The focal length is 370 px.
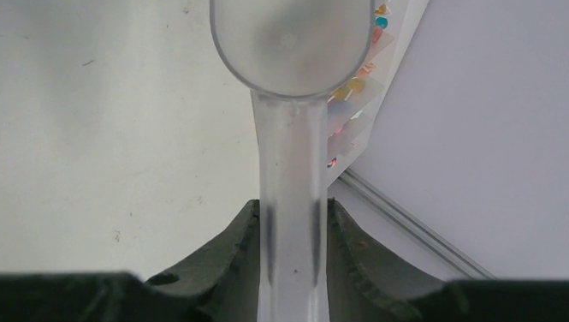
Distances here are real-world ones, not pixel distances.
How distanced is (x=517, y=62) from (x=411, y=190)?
0.30m

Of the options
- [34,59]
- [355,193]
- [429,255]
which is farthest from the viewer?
[355,193]

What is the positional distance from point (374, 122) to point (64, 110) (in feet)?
1.93

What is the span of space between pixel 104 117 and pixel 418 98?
0.53m

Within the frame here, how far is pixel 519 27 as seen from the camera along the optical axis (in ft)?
1.62

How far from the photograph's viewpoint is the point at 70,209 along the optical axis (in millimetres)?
277

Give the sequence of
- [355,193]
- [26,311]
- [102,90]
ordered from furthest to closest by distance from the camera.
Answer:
1. [355,193]
2. [102,90]
3. [26,311]

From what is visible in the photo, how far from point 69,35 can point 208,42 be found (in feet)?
0.33

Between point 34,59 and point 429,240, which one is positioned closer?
point 34,59

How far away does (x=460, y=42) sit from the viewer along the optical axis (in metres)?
0.55

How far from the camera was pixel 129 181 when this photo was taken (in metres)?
0.31

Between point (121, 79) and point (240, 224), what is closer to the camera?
point (240, 224)

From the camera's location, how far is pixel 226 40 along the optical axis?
0.398 ft

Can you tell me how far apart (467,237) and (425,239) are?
0.08 metres

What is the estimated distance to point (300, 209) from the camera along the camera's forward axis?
0.421ft

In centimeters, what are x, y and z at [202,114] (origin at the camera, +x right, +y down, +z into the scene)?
(-7.1, -4.1, 32.4)

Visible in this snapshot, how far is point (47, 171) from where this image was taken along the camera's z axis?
9.58 inches

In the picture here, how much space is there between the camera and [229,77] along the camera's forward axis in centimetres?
32.3

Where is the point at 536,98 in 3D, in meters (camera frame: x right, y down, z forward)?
(0.360, -0.090, 0.511)

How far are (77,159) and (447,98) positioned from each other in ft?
1.80

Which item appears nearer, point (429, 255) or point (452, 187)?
point (452, 187)

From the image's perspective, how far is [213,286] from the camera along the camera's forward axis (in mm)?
63

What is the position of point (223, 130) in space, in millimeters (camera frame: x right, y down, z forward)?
(-59, -30, 365)
